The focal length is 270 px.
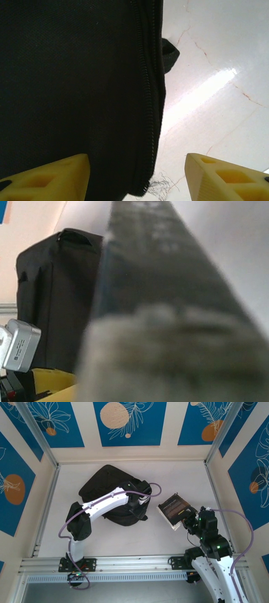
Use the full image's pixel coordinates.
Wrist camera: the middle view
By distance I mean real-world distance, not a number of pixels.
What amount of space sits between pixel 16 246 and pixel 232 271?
2.264ft

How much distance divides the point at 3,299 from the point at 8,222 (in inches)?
14.64

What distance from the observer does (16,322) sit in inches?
9.86

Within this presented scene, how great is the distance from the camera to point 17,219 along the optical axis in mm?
718

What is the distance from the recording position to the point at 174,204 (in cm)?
37.1

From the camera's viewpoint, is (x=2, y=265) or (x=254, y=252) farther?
(x=2, y=265)

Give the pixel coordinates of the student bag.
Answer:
[59, 298]

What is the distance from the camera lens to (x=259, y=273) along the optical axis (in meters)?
0.28

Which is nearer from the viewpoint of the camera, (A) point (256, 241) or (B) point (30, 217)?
(A) point (256, 241)

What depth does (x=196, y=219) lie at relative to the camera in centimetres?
34.0

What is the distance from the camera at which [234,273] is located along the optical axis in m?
0.30

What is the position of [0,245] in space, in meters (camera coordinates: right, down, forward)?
(-0.391, -0.164, 0.773)

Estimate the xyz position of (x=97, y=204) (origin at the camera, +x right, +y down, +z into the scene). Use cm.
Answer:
(-7.6, -20.0, 55.0)

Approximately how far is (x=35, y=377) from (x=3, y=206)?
1.767 feet

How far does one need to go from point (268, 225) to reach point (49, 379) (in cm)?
29.0

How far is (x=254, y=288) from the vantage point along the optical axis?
0.28 m

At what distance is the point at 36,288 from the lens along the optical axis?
467 mm

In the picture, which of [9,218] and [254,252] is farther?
[9,218]
